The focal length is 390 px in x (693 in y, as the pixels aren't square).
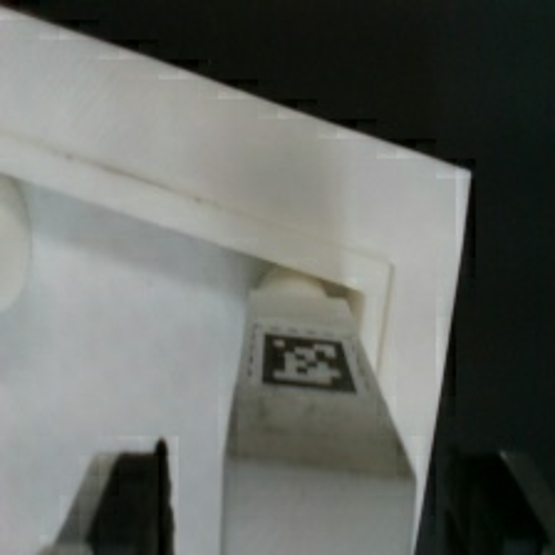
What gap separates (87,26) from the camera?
0.139 metres

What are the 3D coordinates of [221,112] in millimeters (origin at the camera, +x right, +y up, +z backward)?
(-18, 27, -117)

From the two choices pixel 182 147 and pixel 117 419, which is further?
pixel 117 419

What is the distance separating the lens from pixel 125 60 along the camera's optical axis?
4.49 inches

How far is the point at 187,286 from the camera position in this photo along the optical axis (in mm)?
149

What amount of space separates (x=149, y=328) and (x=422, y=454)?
0.102 m

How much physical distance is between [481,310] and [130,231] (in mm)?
137

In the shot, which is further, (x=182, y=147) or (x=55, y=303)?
(x=55, y=303)

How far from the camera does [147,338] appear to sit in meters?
0.150

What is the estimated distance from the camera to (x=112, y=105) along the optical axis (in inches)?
4.55

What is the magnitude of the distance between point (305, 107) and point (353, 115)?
18mm

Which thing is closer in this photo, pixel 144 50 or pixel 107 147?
pixel 107 147

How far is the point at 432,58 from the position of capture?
145 millimetres

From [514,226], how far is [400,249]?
6.1 cm

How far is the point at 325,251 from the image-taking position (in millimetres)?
123

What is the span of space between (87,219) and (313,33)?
0.091m

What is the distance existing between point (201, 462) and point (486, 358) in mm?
117

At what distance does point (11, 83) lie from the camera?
11.4 cm

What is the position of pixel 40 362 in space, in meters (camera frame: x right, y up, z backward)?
(-0.092, -0.019, -0.150)

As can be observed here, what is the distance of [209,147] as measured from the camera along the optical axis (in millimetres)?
118

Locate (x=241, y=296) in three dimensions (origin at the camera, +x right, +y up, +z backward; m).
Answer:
(-0.015, -0.005, -0.150)
